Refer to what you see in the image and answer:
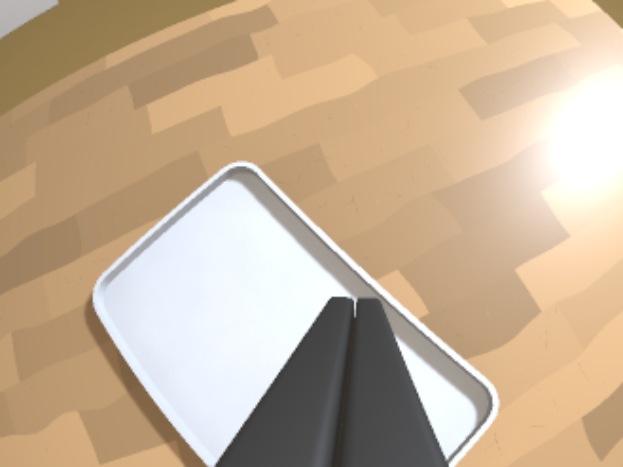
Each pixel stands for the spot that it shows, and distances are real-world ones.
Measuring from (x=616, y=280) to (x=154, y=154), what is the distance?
29.7 cm

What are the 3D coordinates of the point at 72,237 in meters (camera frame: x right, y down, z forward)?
(-0.156, 0.007, 0.236)

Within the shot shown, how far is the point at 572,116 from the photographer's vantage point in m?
0.23

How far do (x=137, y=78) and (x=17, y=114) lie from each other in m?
0.13

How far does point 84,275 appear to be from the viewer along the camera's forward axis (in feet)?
0.74

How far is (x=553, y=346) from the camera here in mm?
182

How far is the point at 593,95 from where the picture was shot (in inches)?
9.28

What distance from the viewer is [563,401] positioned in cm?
17.1

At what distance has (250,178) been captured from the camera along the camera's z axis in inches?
9.20

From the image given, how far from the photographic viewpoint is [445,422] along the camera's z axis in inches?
6.90

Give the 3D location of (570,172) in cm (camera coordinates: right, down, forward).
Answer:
(16.2, -3.5, 21.6)

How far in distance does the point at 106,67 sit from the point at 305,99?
17.8 centimetres

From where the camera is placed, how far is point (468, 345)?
0.624ft

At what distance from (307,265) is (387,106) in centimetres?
11.5

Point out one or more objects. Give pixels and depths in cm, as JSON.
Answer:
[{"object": "tray", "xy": [250, 311], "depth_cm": 20.6}]
